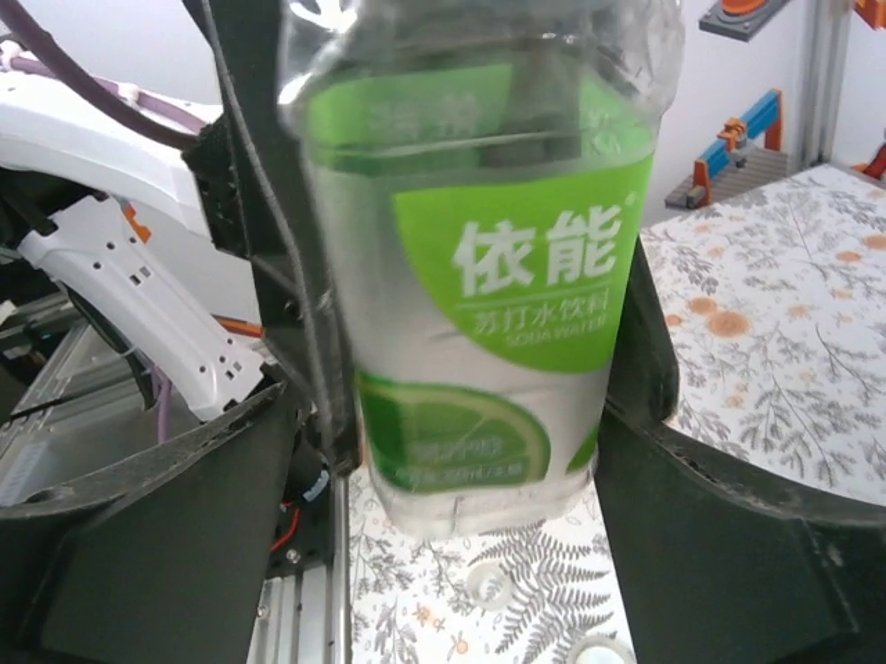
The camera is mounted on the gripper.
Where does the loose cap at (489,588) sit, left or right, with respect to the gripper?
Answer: From the hand's current position, the loose cap at (489,588) is to the right.
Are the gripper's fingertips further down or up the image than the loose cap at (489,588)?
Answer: The gripper's fingertips are further up in the image.
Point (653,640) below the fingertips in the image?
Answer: Yes.
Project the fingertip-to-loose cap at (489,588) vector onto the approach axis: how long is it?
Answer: In the pointing direction, the distance still to close between the jaws and the loose cap at (489,588) is 0.040 m.
